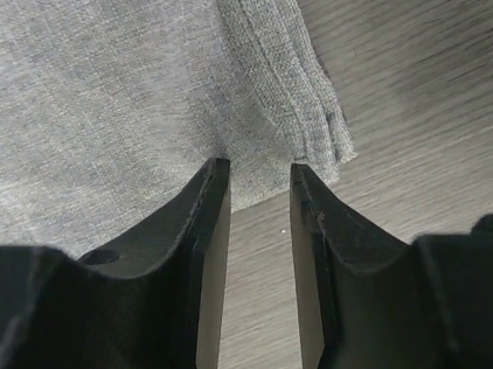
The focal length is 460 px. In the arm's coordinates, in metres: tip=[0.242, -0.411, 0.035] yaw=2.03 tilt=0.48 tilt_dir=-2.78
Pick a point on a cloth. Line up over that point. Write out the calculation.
Cloth: pixel (99, 35)
Where the gripper would land: (256, 152)
Error right in the image ~ -0.049 m
Error up in the image ~ 0.042 m
Image right, in the arm's axes = (cos(yaw), sin(yaw)) = (cos(2.03), sin(2.03)) = (-0.443, 0.896)
Image up, in the arm's axes = (-sin(yaw), cos(yaw)) = (-0.896, -0.443)
Move = error right * image right + error up * image up = -0.049 * (-0.443, 0.896) + 0.042 * (-0.896, -0.443) = (-0.016, -0.063) m
Target = tip + move = (0.242, -0.411) + (-0.016, -0.063) = (0.226, -0.474) m
Distance to move = sqrt((-0.016)**2 + (-0.063)**2) = 0.065 m
Lined up already (within 0.02 m)? 0.065 >= 0.02, so no
